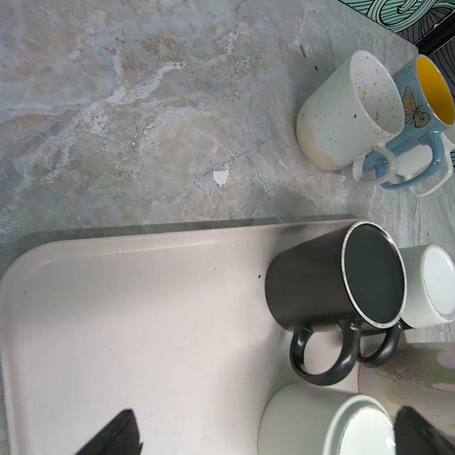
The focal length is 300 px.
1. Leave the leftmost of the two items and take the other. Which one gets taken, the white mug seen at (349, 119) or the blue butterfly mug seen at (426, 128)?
the blue butterfly mug
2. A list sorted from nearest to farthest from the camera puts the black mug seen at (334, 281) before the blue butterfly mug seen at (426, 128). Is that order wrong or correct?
correct
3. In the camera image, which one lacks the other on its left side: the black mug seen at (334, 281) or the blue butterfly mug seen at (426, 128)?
the black mug
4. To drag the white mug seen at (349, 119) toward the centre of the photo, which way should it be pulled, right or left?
left
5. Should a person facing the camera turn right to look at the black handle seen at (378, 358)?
no
